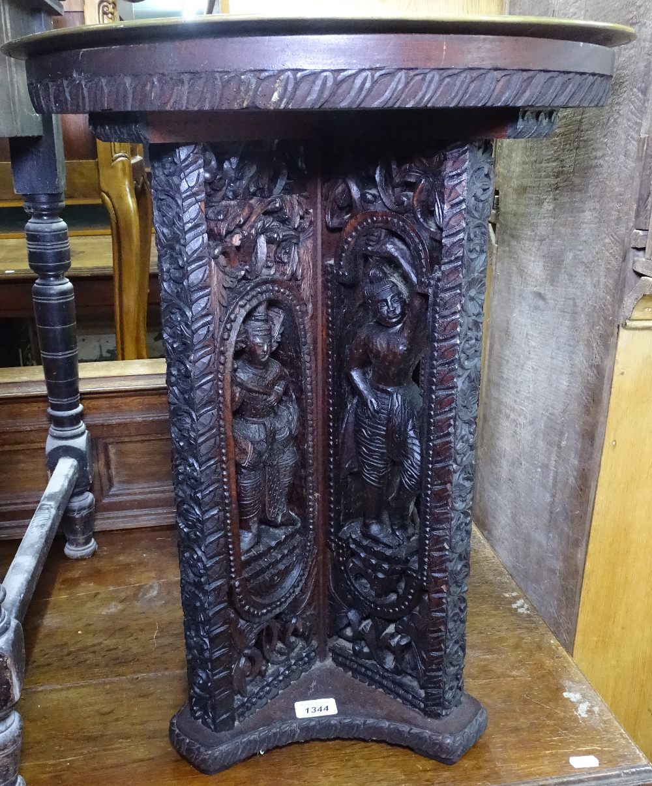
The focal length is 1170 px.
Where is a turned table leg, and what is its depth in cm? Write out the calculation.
Location: (57, 320)
Edge pixels: (44, 119), (81, 556)
Apparent span = √((81 - 44)² + (556 - 119)²) = 439 px
True span ≈ 44.1 cm
Distance = focal length × true span / apparent span = 1170 × 44.1 / 439 = 117.5 cm
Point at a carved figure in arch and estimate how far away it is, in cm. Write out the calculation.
Location: (387, 391)
Edge pixels: (387, 543), (390, 236)
Apparent span = √((390 - 387)² + (543 - 236)²) = 307 px
True span ≈ 24.4 cm
Distance = focal length × true span / apparent span = 1170 × 24.4 / 307 = 93.0 cm
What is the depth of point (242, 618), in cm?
95.1
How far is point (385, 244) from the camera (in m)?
0.89
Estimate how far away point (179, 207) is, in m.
0.81
